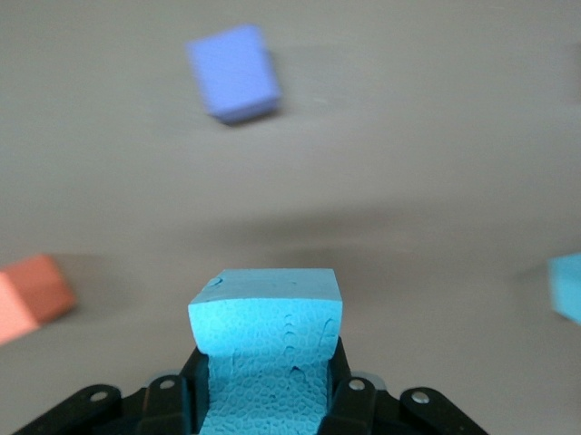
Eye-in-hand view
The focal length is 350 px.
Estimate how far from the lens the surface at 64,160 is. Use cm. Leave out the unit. 35.3
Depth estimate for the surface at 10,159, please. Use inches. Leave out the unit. 13.9
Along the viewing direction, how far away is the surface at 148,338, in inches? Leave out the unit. 15.3
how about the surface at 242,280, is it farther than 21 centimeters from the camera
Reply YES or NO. NO
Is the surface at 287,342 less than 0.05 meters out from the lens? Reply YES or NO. NO
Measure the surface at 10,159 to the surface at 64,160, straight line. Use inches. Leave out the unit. 2.1
